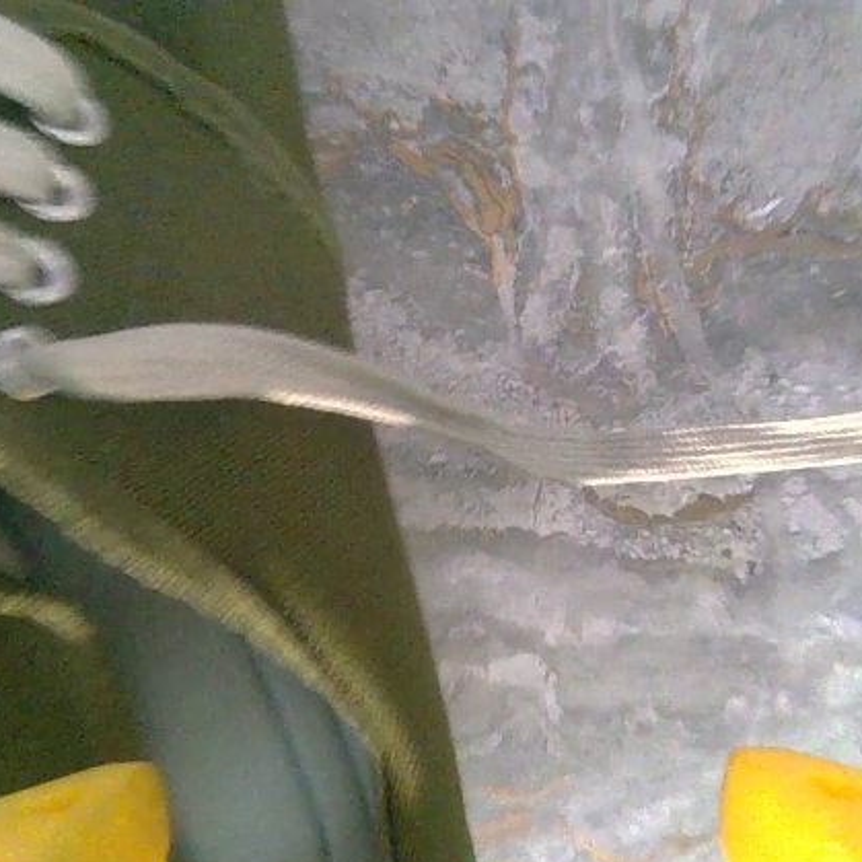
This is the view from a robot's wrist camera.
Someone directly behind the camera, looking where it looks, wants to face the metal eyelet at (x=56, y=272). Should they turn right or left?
left
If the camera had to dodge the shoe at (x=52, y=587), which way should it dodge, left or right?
right
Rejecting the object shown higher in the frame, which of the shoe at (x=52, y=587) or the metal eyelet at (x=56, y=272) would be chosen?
the shoe
